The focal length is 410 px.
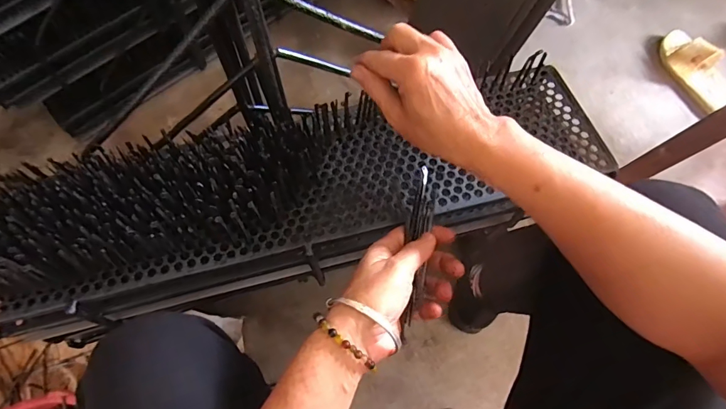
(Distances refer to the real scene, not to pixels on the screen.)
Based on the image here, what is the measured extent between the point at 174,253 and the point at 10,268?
130 millimetres

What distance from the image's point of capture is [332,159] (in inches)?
16.24

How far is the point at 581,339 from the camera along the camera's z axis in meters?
0.406

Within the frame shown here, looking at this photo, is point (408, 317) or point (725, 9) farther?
point (725, 9)

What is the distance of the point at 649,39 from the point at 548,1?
2.286ft

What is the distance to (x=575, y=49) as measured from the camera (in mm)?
1003

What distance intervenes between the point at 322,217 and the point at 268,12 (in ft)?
2.529

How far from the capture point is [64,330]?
42.1 cm

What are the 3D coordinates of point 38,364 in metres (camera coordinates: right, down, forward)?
(-0.575, 0.283, 0.682)

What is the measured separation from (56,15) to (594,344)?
0.854m

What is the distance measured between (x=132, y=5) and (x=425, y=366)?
82.9 centimetres

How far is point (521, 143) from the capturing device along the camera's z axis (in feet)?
1.027

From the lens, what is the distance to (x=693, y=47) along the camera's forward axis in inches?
38.70

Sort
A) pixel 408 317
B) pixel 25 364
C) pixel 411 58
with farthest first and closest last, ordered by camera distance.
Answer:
1. pixel 25 364
2. pixel 408 317
3. pixel 411 58

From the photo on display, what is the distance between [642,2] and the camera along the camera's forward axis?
3.458 ft

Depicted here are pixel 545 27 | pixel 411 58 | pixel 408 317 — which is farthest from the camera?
pixel 545 27

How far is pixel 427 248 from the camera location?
337 mm

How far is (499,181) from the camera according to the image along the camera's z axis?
1.035 feet

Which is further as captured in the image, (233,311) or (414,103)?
(233,311)

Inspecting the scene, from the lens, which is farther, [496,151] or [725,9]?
[725,9]

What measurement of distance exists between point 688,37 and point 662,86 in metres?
0.148

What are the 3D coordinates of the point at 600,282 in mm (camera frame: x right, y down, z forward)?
(173, 57, 308)

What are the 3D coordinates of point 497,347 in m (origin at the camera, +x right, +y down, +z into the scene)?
(0.245, 0.262, 0.761)
